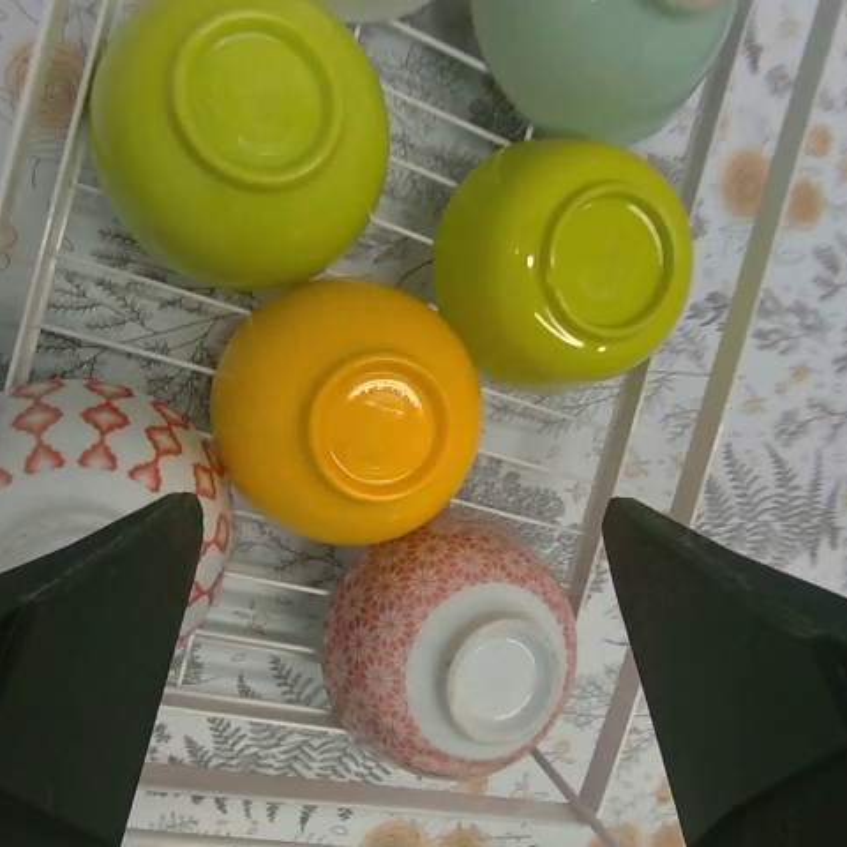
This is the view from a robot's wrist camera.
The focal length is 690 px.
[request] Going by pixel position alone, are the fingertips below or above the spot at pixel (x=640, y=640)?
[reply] In the shot, the fingertips are above the spot at pixel (x=640, y=640).
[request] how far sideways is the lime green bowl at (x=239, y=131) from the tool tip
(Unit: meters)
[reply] 0.052 meters left to line up with the lime green bowl at (x=239, y=131).
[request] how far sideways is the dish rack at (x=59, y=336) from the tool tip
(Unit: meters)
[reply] 0.150 meters left to line up with the dish rack at (x=59, y=336).
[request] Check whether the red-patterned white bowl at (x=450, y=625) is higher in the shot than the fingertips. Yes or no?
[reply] No.
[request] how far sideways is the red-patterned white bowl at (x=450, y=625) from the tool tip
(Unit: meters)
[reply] 0.017 meters right to line up with the red-patterned white bowl at (x=450, y=625).
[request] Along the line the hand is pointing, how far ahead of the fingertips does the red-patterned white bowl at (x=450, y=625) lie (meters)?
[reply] 0.027 meters in the pointing direction.
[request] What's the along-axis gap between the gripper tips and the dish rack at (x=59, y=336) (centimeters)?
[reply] 13.8 centimeters.
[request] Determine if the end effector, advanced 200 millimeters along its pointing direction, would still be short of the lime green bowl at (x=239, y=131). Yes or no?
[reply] no
